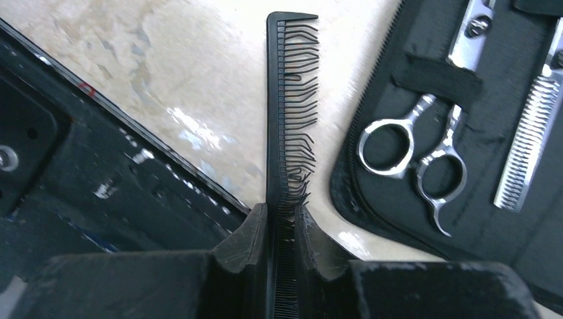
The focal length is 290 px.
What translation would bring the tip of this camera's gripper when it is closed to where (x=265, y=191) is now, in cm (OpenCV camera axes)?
(-1.0, -1.1, 0.7)

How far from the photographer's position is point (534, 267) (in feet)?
0.482

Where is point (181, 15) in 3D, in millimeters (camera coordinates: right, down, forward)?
(-51, -72, 139)

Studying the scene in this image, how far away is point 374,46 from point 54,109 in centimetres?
16.3

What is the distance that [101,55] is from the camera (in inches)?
5.70

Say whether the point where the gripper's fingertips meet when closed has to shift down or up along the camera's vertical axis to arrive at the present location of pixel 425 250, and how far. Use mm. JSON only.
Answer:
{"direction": "down", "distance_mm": 20}

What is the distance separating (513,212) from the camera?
143 mm

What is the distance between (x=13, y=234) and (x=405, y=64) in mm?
226

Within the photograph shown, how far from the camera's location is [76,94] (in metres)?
0.147

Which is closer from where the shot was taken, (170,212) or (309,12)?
(309,12)

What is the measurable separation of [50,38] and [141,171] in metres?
0.080

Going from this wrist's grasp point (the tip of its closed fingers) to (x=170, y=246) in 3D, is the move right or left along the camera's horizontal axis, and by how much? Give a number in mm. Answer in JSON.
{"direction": "left", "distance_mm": 64}

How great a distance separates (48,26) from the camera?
0.470 feet

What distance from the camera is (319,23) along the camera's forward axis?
13.7 cm

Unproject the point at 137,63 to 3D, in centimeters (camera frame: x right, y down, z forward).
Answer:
(-7.6, -5.1, 14.5)

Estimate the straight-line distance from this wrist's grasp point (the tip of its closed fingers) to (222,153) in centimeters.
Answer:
4.5

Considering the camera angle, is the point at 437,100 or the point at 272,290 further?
the point at 272,290

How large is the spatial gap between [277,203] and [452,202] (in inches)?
3.52

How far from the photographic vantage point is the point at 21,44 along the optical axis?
0.474 feet

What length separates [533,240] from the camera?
0.474 feet

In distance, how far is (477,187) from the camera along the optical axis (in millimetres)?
143

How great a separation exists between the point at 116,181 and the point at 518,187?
20.6 centimetres

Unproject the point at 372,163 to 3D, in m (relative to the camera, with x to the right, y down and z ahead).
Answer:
(0.042, 0.000, 0.141)

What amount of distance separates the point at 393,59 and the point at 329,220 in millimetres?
87
